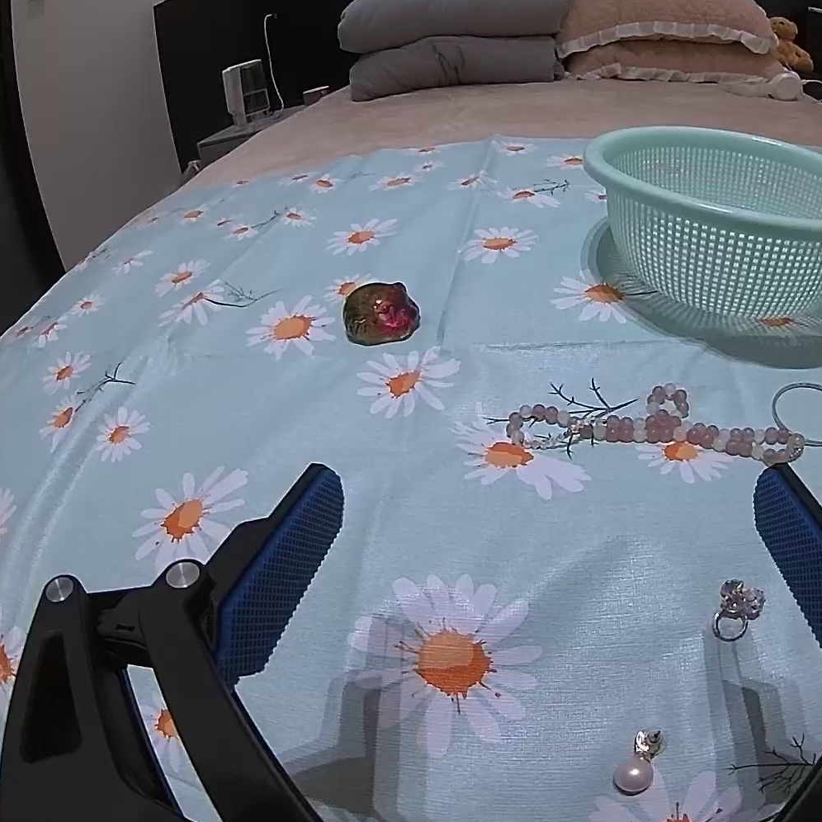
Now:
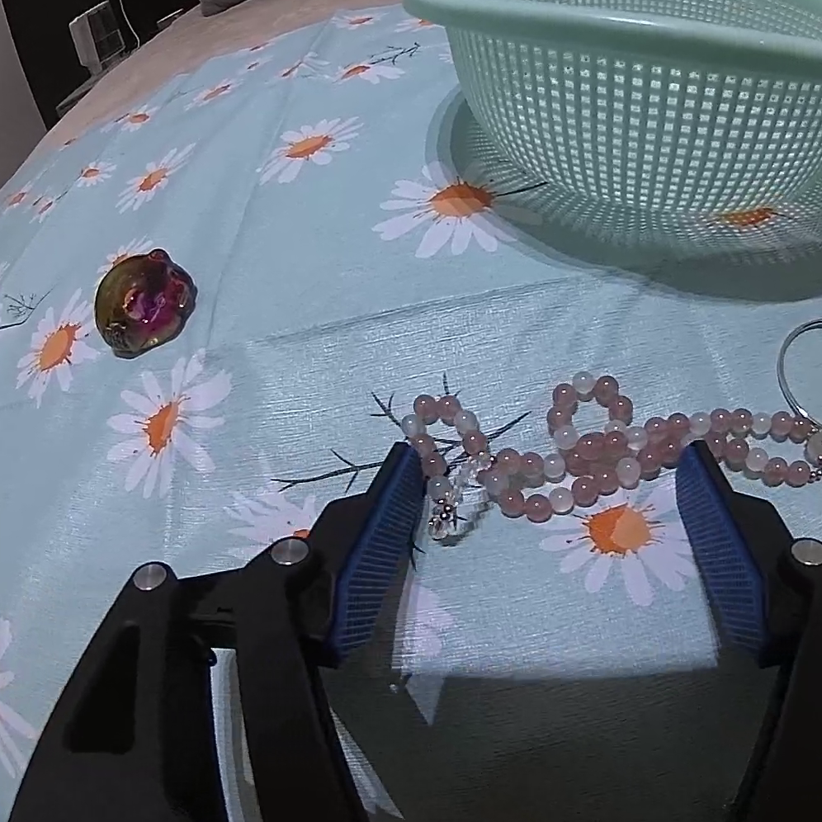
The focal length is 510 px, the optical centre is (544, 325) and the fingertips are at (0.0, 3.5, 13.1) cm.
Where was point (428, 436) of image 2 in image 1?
[582, 405]
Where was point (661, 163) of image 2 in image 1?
[726, 286]
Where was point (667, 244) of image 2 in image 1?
[722, 330]
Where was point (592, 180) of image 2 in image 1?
[683, 294]
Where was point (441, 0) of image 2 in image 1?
[606, 173]
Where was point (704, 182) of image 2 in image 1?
[751, 302]
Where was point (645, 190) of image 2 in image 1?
[715, 302]
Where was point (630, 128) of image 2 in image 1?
[711, 266]
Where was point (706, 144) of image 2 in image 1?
[753, 278]
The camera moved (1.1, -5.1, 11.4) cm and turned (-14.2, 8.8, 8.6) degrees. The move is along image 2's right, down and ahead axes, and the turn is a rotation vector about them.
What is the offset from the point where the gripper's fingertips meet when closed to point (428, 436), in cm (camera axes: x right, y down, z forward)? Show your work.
Match in image 1: (582, 405)
Lens distortion: small
Corrected for the turn = (582, 405) rotated by (14.2, -8.8, -8.6) degrees = (505, 277)
Parallax in y = 277 − 436 = -159 px
Pixels from centre = 277 − 325 = -48 px
Depth = (focal length × move down − pixels from centre × move ahead) / parallax = (510 × (-5.1) − (-48) × 11.4) / (-159) = (-2601 − (-547.2)) / (-159) = -2053.8 / (-159) = 12.9 cm
Right of the camera = (x − centre x) × depth / focal length = (428 − 544) × 12.9 / 510 = -2.9 cm
Down from the camera = (y − centre y) × depth / focal length = (436 − 325) × 12.9 / 510 = 2.8 cm
Offset = (right, down, depth) − fingertips = (-2.9, 2.8, 12.9) − (0.0, 3.5, 13.1) = (-2.9, -0.7, -0.2) cm
Would the fingertips close on that exact spot? maybe
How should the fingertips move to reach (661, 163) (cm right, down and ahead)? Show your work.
Match in image 1: (726, 286)
Lens distortion: too large to triangulate
Estimated depth ≈ 14.3 cm
Right of the camera ≈ 3.4 cm
Down from the camera ≈ -4.8 cm
Offset = (right, down, depth) − fingertips = (3.4, -4.8, 14.3) − (0.0, 3.5, 13.1) = (3.4, -8.3, 1.2) cm
Would the fingertips close on that exact spot? no
